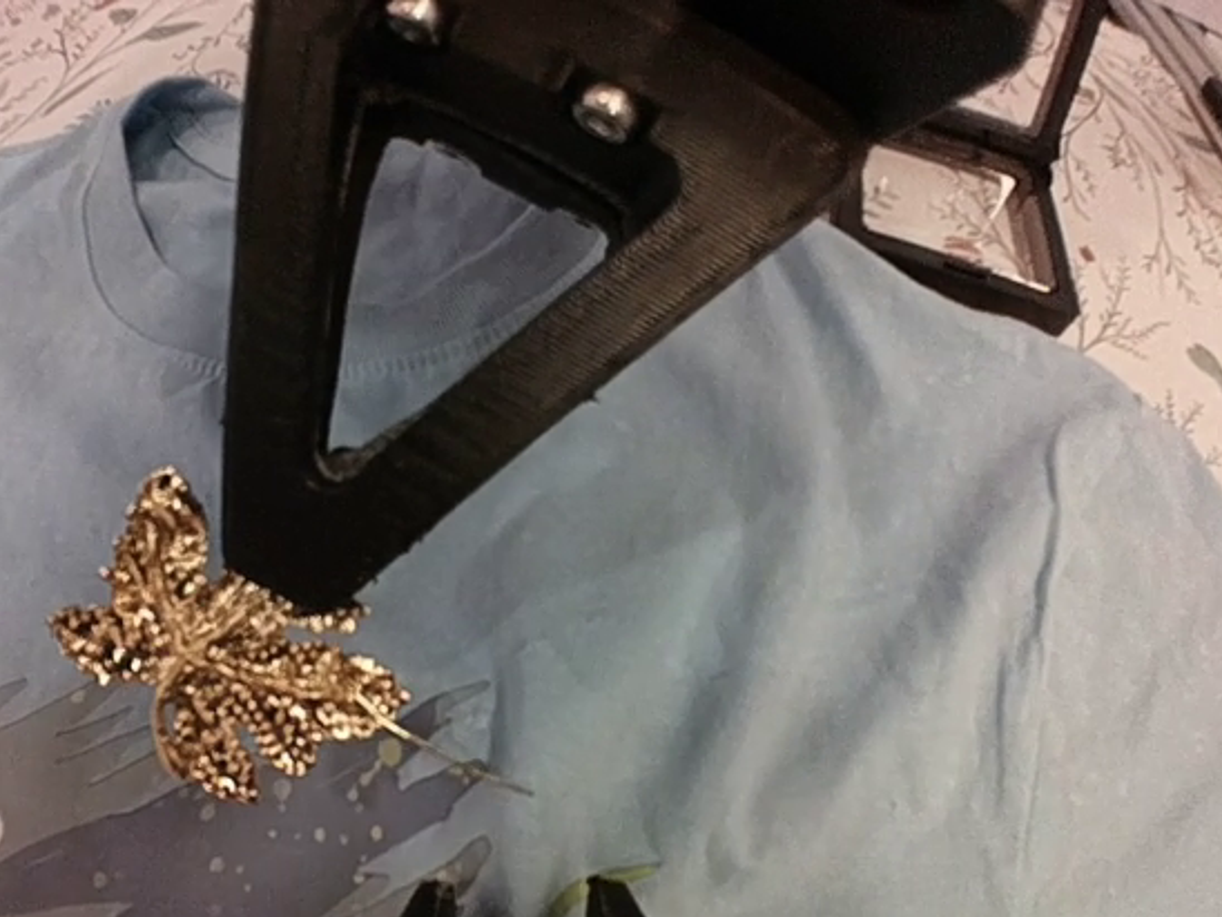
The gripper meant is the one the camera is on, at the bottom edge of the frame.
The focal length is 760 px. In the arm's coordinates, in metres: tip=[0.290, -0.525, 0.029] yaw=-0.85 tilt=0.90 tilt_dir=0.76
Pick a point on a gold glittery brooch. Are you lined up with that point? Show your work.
Gold glittery brooch: at (197, 636)
Where the gripper would land, going straight down: (528, 904)
Error right in the picture: about -0.037 m
Error up in the picture: about 0.030 m
Picture right, in the arm's axes = (cos(yaw), sin(yaw)) = (cos(-0.85), sin(-0.85)) = (0.660, -0.751)
Picture up, in the arm's axes = (-sin(yaw), cos(yaw)) = (0.751, 0.660)
Move = error right * picture right + error up * picture up = -0.037 * (0.660, -0.751) + 0.030 * (0.751, 0.660) = (-0.002, 0.048) m
Goal = tip + move = (0.290, -0.525) + (-0.002, 0.048) = (0.288, -0.477) m
Distance to move = sqrt((-0.002)^2 + 0.048^2) = 0.048 m
Lined up (within 0.02 m)? 0.048 >= 0.02, so no
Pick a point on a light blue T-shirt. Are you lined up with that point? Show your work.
Light blue T-shirt: at (841, 634)
Where the gripper would land, going straight down: (528, 904)
Error right in the picture: about 0.059 m
Error up in the picture: about 0.044 m
Picture right, in the arm's axes = (cos(yaw), sin(yaw)) = (cos(-0.85), sin(-0.85)) = (0.660, -0.751)
Picture up, in the arm's axes = (-sin(yaw), cos(yaw)) = (0.751, 0.660)
Move = error right * picture right + error up * picture up = 0.059 * (0.660, -0.751) + 0.044 * (0.751, 0.660) = (0.072, -0.015) m
Goal = tip + move = (0.290, -0.525) + (0.072, -0.015) = (0.362, -0.540) m
Distance to move = sqrt(0.072^2 + (-0.015)^2) = 0.074 m
Lined up (within 0.02 m)? 0.074 >= 0.02, so no
